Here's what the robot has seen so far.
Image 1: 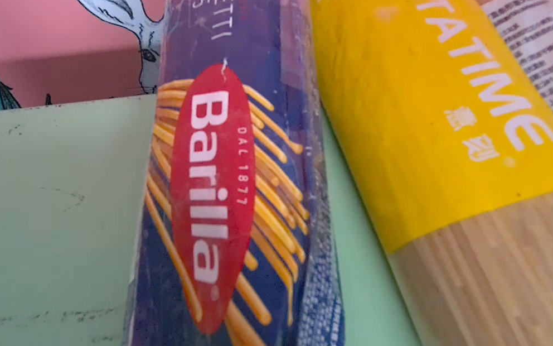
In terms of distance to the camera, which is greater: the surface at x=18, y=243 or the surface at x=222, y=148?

surface at x=18, y=243

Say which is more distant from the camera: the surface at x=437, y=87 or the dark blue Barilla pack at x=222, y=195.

surface at x=437, y=87

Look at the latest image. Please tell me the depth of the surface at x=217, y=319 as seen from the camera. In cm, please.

9.1

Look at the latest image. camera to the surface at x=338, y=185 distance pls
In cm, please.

16.9

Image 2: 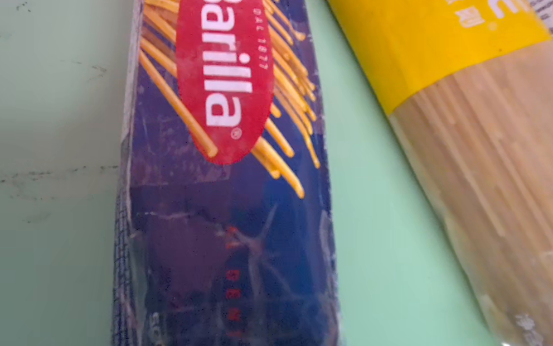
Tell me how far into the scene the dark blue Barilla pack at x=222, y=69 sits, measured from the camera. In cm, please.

10.2

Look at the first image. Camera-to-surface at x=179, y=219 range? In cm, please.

10.2

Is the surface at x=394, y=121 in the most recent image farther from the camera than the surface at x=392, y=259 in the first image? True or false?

true

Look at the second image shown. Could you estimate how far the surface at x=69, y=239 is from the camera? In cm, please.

13.0

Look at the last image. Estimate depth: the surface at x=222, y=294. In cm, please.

8.2

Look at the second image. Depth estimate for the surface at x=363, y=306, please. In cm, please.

14.5

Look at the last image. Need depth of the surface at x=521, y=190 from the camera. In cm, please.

13.9

